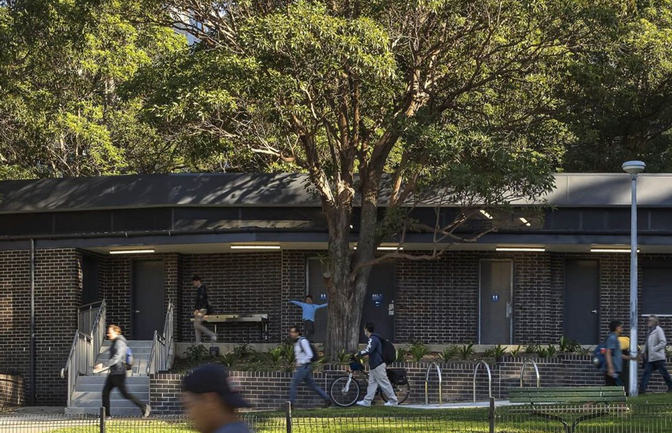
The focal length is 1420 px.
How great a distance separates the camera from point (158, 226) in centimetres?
3133

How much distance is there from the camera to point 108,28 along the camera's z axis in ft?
127

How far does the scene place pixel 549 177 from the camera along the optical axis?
27.9 meters

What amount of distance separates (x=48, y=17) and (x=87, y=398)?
11.7 m

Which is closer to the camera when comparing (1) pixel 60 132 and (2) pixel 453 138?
(2) pixel 453 138

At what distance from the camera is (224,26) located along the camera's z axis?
1097 inches

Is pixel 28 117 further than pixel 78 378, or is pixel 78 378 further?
pixel 28 117

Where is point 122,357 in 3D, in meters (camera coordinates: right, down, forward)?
(-3.40, 2.24, 22.93)

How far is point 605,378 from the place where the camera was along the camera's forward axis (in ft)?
85.4

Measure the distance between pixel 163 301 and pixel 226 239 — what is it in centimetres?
293

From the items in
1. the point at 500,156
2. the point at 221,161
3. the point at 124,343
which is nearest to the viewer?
the point at 124,343

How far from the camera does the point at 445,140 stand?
2661 cm

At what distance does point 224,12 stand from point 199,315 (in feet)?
22.3

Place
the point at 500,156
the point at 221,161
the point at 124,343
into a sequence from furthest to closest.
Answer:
1. the point at 221,161
2. the point at 500,156
3. the point at 124,343

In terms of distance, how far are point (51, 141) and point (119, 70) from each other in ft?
9.49

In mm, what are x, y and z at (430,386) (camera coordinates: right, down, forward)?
(1694, 3022, 25504)

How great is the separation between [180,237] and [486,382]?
7.85 meters

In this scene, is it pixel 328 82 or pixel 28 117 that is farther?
pixel 28 117

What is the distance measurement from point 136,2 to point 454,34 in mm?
6396

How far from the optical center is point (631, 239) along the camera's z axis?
26.6 m

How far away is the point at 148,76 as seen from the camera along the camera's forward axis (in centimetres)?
2832

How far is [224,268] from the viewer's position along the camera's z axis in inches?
1263

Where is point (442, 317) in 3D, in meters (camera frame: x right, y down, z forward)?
(2.34, 2.22, 31.34)
